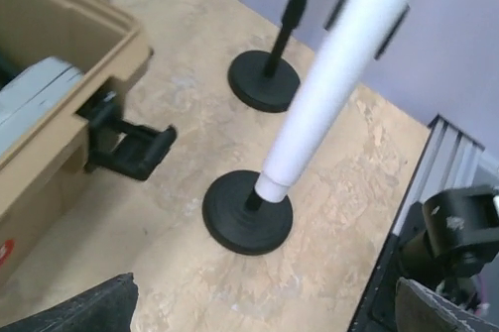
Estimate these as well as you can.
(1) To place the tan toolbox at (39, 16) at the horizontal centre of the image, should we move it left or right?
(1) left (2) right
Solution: (2)
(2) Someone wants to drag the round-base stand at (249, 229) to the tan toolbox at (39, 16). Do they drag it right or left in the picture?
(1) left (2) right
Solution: (1)
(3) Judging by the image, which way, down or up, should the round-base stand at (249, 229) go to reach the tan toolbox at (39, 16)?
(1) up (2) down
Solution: (1)
